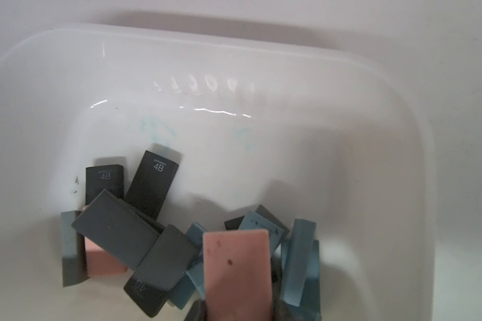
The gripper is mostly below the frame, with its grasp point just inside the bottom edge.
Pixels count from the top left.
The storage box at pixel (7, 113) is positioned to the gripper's left.
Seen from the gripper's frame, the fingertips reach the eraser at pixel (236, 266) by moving 0.0 in to the left, 0.7 in up and 0.2 in forward.
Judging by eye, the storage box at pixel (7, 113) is 5.9 in from the camera.
